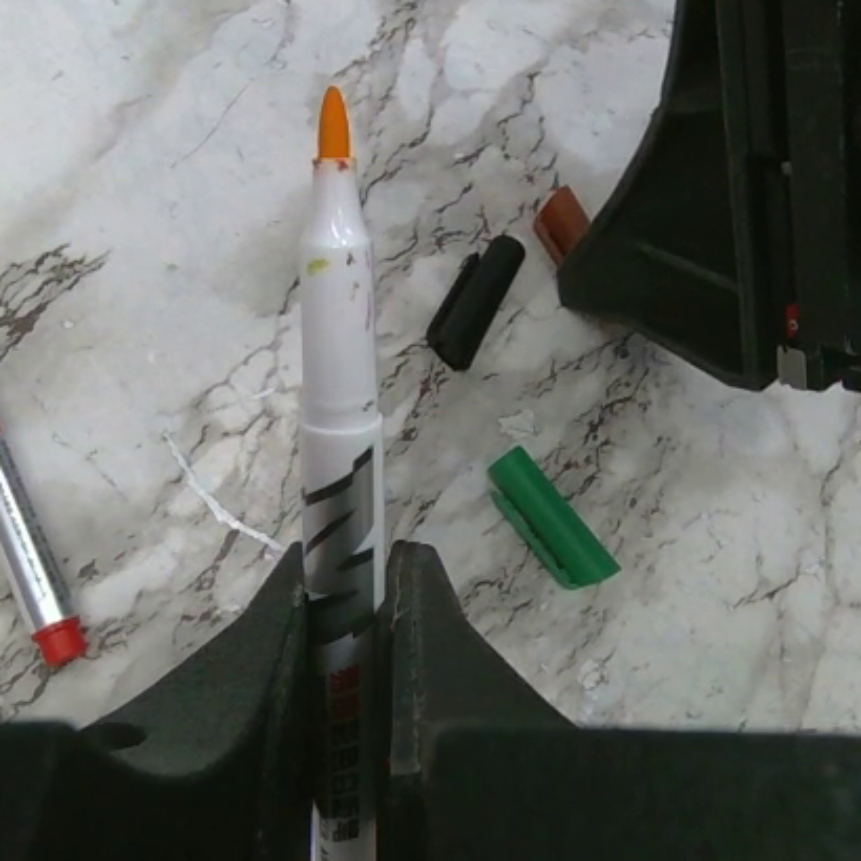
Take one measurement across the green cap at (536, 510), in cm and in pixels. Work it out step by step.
Real span ≈ 4.0 cm
Opposite edges: (496, 461), (596, 582)
Span in pixels = √((596 − 496)² + (582 − 461)²) = 157 px
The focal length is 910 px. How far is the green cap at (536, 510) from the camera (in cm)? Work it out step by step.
Depth = focal length × real span / span in pixels = 910 × 4.0 / 157 = 23.2 cm
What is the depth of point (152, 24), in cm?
24.9
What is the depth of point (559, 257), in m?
0.27
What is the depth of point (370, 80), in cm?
26.7
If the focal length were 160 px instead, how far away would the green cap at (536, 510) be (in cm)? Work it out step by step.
Depth = focal length × real span / span in pixels = 160 × 4.0 / 157 = 4.1 cm
